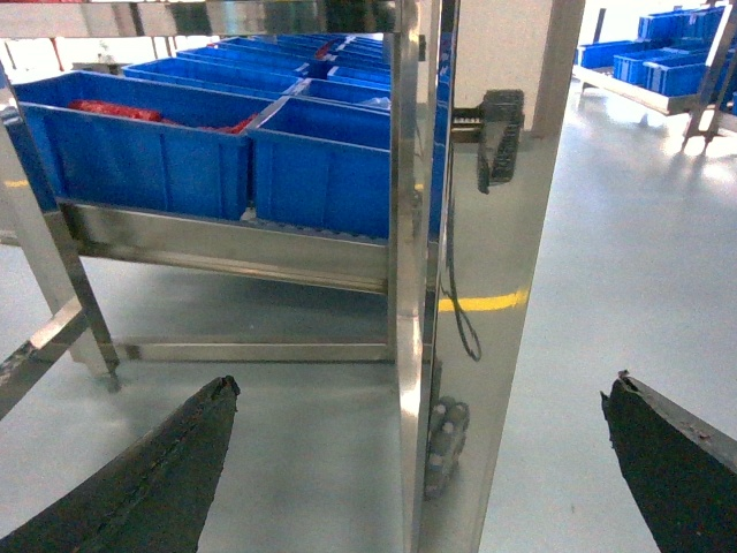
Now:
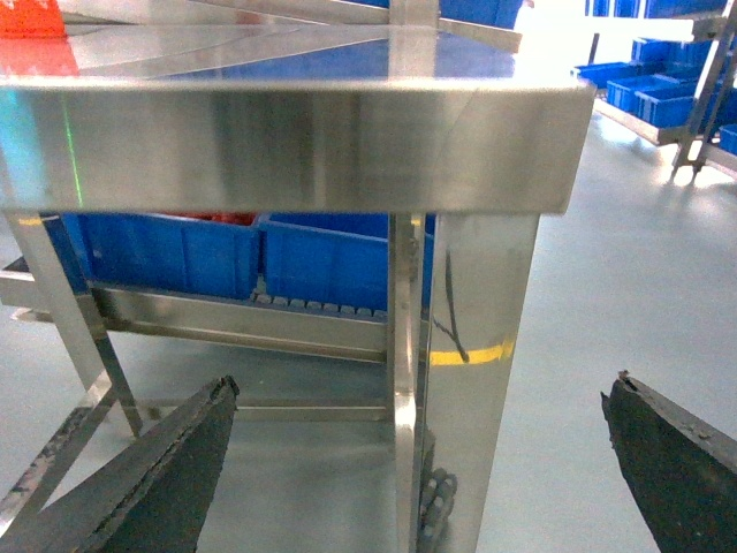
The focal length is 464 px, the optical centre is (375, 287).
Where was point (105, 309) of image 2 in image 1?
[76, 229]
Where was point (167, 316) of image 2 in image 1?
[145, 238]
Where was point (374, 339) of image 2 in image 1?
[375, 264]
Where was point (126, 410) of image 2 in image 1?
[100, 345]
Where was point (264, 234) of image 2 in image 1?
[253, 143]
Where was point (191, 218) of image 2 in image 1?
[170, 123]
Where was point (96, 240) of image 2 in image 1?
[64, 147]
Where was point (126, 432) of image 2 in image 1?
[100, 369]
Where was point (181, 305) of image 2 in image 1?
[160, 224]
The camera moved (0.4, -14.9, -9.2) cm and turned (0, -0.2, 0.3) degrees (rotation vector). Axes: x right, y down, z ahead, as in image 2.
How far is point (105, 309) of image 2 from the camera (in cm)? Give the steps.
Same point in image 1: (76, 229)
Lens distortion: small
With the camera's turn undone = (76, 229) rotated by (0, 0.2, -0.3) degrees = (78, 231)
Disparity in y = 231 - 309 = -78 px
Pixels from centre = 231 - 287 = -56 px
Depth = (focal length * move down - pixels from centre * move ahead) / disparity = (464 * (-14.9) - (-56) * (-9.2)) / (-78) = (-6913.6 - 515.2) / (-78) = -7428.8 / (-78) = 95.2 cm
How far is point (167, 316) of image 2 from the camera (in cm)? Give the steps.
Same point in image 1: (145, 238)
Lens distortion: small
With the camera's turn undone = (145, 238) rotated by (0, 0.2, -0.3) degrees = (147, 239)
Disparity in y = 239 - 316 = -77 px
Pixels from centre = 239 - 287 = -48 px
Depth = (focal length * move down - pixels from centre * move ahead) / disparity = (464 * (-14.9) - (-48) * (-9.2)) / (-77) = (-6913.6 - 441.6) / (-77) = -7355.2 / (-77) = 95.5 cm
